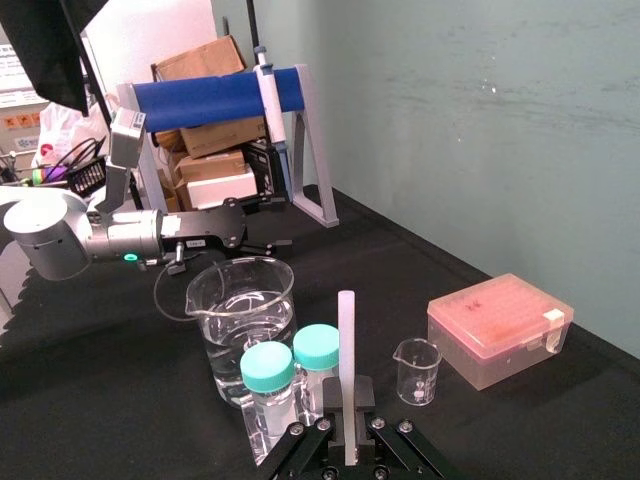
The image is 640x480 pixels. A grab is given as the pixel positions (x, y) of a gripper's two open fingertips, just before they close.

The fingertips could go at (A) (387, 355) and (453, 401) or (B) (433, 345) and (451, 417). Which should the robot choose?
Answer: A

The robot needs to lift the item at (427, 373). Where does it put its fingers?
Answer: [[382, 372], [451, 380]]

